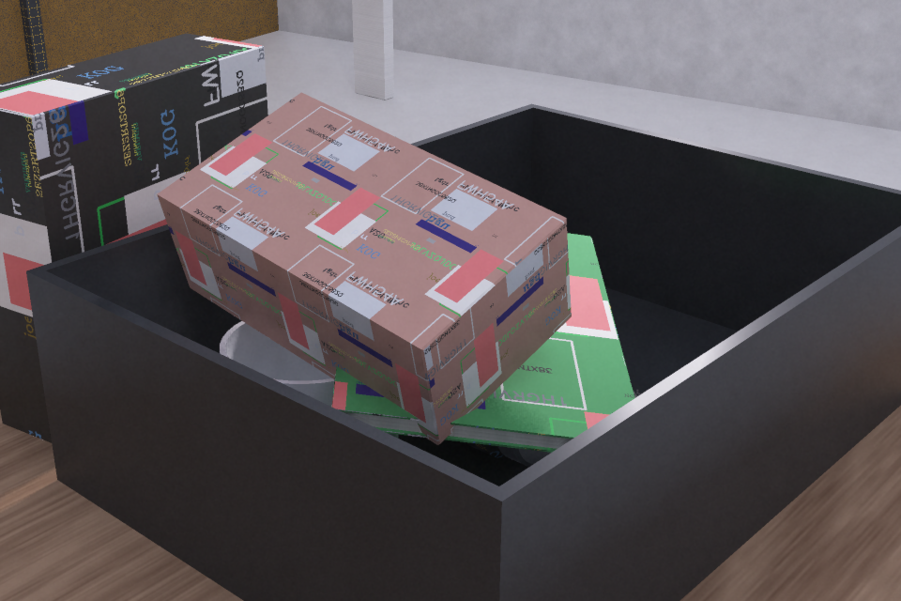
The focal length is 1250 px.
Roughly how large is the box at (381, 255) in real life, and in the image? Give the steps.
True size ≈ 18.4 cm
Edges: (218, 151), (534, 352)
Size in the image = √((534 - 218)² + (352 - 151)²) = 375 px
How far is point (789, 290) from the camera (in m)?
0.786
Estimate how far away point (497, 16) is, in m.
3.949
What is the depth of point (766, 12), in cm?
347.3
